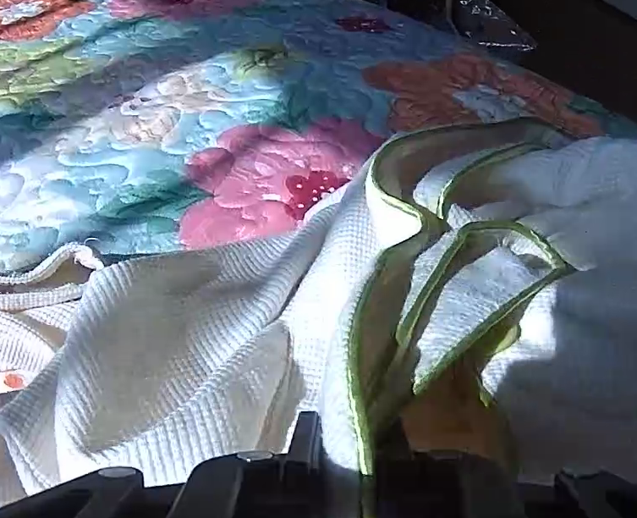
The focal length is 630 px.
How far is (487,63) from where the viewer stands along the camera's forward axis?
498 millimetres

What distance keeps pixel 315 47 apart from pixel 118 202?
0.763 feet

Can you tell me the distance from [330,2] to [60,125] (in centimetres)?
30.9

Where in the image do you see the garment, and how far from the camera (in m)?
(182, 338), 0.210 m

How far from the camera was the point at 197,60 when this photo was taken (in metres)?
0.477

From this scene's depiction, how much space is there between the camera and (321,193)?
362 mm

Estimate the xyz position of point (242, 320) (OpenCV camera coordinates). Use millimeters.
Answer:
(-27, 22, 225)

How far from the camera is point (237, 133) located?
0.399 metres

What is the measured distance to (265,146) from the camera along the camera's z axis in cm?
39.0

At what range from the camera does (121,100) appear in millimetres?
433

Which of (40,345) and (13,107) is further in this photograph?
(13,107)

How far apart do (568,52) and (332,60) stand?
1.920 meters

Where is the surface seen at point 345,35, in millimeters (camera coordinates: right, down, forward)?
(22, -191, 519)

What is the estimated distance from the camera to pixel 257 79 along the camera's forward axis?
0.456m

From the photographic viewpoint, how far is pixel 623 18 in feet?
8.148

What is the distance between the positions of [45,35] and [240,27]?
0.189 metres

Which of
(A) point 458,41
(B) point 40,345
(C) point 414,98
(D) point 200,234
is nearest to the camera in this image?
(B) point 40,345

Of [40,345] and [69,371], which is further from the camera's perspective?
[40,345]
